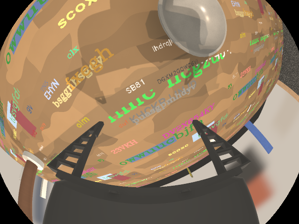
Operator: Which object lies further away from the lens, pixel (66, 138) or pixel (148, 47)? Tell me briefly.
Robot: Farther: pixel (66, 138)
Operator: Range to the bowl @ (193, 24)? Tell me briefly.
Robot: Looks like 7.9 cm.
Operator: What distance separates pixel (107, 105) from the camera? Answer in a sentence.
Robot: That's 12.2 cm.
